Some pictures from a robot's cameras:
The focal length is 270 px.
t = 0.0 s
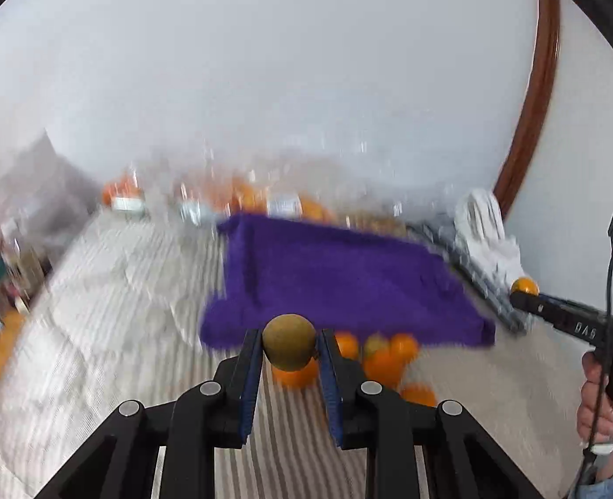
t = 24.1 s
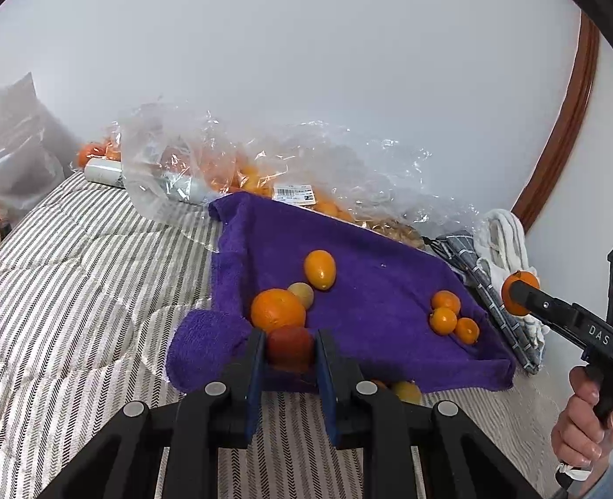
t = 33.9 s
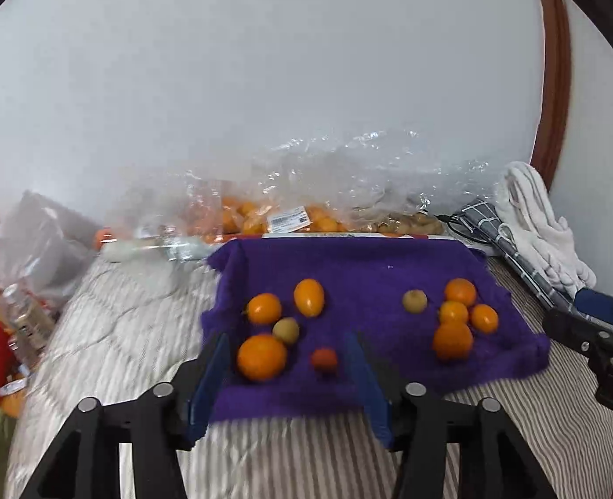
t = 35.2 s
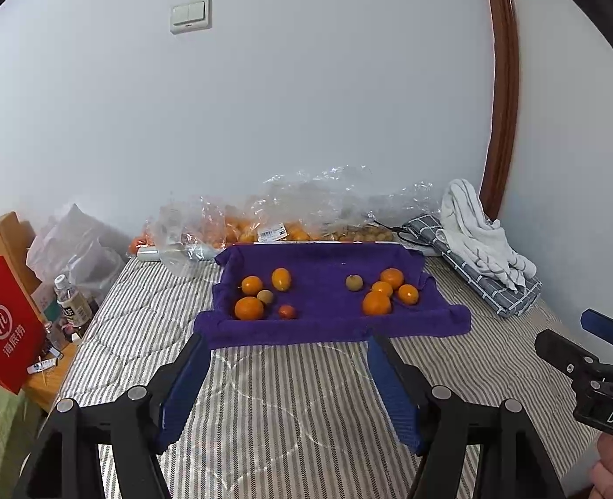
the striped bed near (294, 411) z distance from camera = 25.1 centimeters
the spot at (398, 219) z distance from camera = 60.3 centimeters
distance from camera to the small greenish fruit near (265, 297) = 39.0 centimeters
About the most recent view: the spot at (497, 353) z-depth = 31.5 centimeters
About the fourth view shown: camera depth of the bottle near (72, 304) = 38.8 centimeters
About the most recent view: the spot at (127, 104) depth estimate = 44.9 centimeters
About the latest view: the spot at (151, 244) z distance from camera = 49.5 centimeters
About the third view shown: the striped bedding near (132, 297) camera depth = 28.3 centimeters
